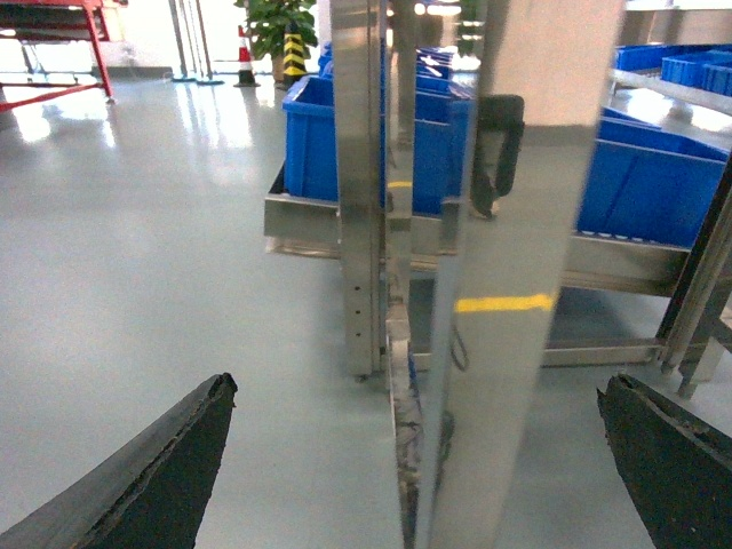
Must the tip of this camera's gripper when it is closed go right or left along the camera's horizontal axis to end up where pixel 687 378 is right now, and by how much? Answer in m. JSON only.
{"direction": "right", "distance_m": 0.586}

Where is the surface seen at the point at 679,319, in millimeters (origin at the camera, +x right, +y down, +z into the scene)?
(578, 64, 859)

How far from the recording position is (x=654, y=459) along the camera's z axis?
83 mm

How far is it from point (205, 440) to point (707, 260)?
3.062ft

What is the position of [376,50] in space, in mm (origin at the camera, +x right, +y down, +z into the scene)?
(5, -310, 600)

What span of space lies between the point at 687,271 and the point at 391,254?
56.1cm

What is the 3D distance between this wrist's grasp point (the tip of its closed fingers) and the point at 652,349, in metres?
0.988

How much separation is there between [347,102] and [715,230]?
650mm

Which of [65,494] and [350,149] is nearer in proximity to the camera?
[65,494]

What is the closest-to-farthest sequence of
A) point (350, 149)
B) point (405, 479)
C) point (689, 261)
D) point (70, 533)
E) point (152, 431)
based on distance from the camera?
point (70, 533) < point (152, 431) < point (405, 479) < point (350, 149) < point (689, 261)

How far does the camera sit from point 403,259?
2.329 ft

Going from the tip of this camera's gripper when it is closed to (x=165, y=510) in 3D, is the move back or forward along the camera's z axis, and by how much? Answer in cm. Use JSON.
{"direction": "back", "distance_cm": 2.4}

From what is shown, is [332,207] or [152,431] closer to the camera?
[152,431]

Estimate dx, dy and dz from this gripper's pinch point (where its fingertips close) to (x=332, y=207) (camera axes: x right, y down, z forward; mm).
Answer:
(-79, -155, 677)

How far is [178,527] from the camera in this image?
0.081 meters

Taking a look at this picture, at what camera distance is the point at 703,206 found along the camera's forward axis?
86.5cm

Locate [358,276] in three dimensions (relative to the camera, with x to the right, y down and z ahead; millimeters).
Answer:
(-25, -16, 776)

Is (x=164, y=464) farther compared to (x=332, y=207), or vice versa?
(x=332, y=207)

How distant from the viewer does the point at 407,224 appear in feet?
2.226

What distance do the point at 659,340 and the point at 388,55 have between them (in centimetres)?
76.1

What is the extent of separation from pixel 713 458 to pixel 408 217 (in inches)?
24.19

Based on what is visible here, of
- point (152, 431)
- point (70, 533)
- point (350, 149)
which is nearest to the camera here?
point (70, 533)

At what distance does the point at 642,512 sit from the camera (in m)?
0.089

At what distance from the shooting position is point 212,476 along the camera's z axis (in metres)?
0.092

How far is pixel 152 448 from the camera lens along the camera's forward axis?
0.076m

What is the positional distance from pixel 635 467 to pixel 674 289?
0.953 meters

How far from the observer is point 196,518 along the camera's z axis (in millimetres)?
87
